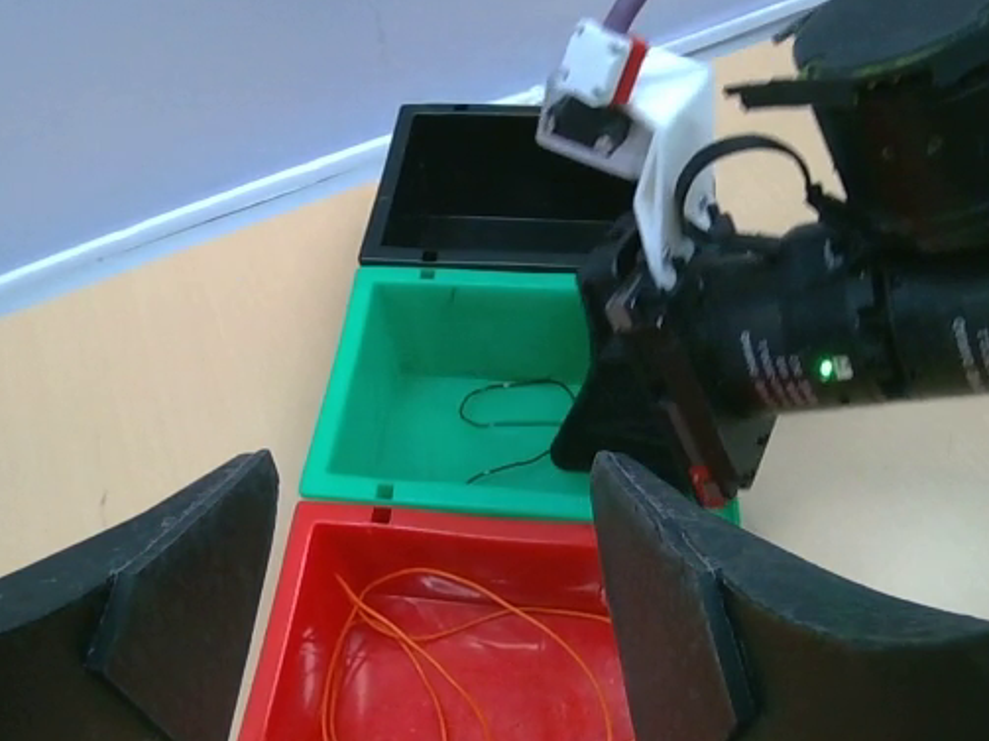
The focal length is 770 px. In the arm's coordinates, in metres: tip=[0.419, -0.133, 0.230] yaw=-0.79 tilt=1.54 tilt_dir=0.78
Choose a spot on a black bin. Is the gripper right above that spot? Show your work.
Black bin: pixel (470, 195)
Spot straight below the gripper: (498, 727)
Offset right in the picture: about -0.004 m
Offset up in the picture: about 0.296 m
Picture right, in the arm's axes = (cos(yaw), sin(yaw)) = (cos(-0.79), sin(-0.79)) = (0.704, -0.710)
Picture up, in the arm's axes = (-sin(yaw), cos(yaw)) = (0.710, 0.704)
Move = offset right * picture right + offset up * picture up = -0.004 * (0.704, -0.710) + 0.296 * (0.710, 0.704) = (0.207, 0.211) m
New position = tip + move = (0.419, -0.133) + (0.207, 0.211) = (0.626, 0.078) m
Length of the move = sqrt(0.207^2 + 0.211^2) = 0.296 m
Lined up (within 0.02 m)? 0.296 >= 0.02, so no
